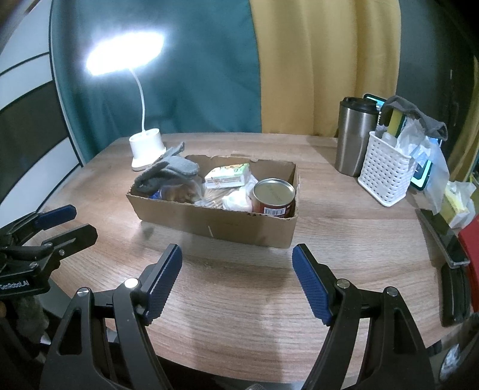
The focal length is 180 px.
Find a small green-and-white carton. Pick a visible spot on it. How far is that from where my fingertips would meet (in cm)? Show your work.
Where the fingertips would meet: at (239, 247), depth ≈ 12.9 cm
Small green-and-white carton: at (229, 175), depth ≈ 27.3 cm
Ahead = object depth - fingertip depth = 27.3 - 12.9 = 14.4 cm
Right of the fingertips ≈ -1.3 cm
Down from the fingertips ≈ -6.7 cm
Straight-line distance = sqrt(ahead^2 + right^2 + down^2) = sqrt(14.4^2 + (-1.3)^2 + (-6.7)^2) = 15.9 cm
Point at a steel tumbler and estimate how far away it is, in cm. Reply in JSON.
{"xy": [355, 138], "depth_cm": 30.0}
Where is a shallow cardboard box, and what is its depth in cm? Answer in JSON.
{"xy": [215, 219], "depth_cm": 22.7}
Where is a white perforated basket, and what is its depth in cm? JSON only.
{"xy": [385, 177], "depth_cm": 25.7}
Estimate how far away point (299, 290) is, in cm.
19.6
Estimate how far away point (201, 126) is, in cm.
57.9
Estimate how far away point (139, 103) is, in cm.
53.2
